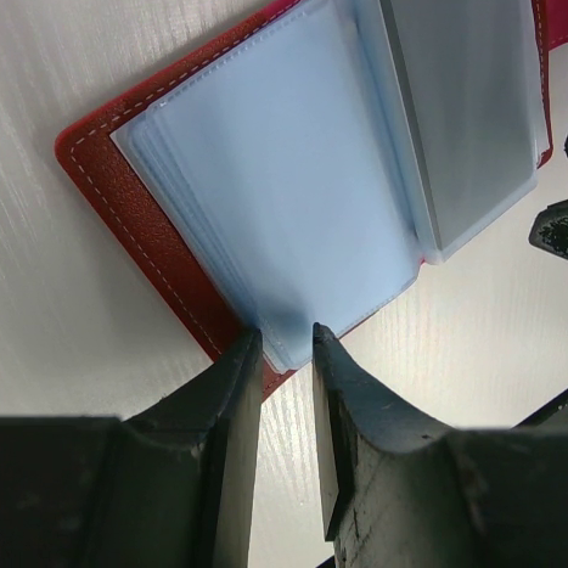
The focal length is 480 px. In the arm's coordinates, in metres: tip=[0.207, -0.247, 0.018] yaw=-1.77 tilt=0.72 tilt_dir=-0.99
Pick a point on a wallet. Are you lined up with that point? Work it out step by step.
Wallet: at (333, 145)
Where the gripper would land if lowered straight down: (283, 336)
Gap right in the image: about 0.016 m
Gap up in the image: about 0.058 m
Image right, in the arm's axes = (cos(yaw), sin(yaw)) = (cos(-1.77), sin(-1.77)) = (-0.198, -0.980)
Image up, in the arm's axes = (-sin(yaw), cos(yaw)) = (0.980, -0.198)
Move = gap right * image right + gap up * image up = 0.016 * (-0.198, -0.980) + 0.058 * (0.980, -0.198) = (0.054, -0.027) m
Target = tip + move = (0.207, -0.247) + (0.054, -0.027) = (0.261, -0.274) m
Length of the move = sqrt(0.054^2 + (-0.027)^2) = 0.060 m
Lined up (within 0.02 m)? 0.060 >= 0.02, so no
